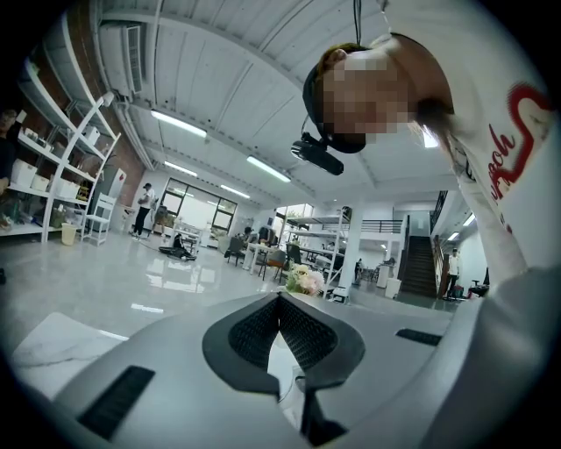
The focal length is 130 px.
> From where this photo was taken, how far away is the point at (170, 146) in m?
3.04 m
> From where this photo was taken, how far away is the point at (191, 139) in m?
2.75 m
> From where this photo was taken, how far away is the point at (200, 156) in m?
3.52 m
> From where this photo was taken, how far away is the point at (214, 161) in m?
3.71 m
> From where this photo was taken, how far away is the point at (272, 160) in m?
3.17 m
> From where this photo was taken, how far away is the point at (256, 181) in m?
4.51 m
> What is the distance between the camera and the point at (282, 129) in m?
2.17 m
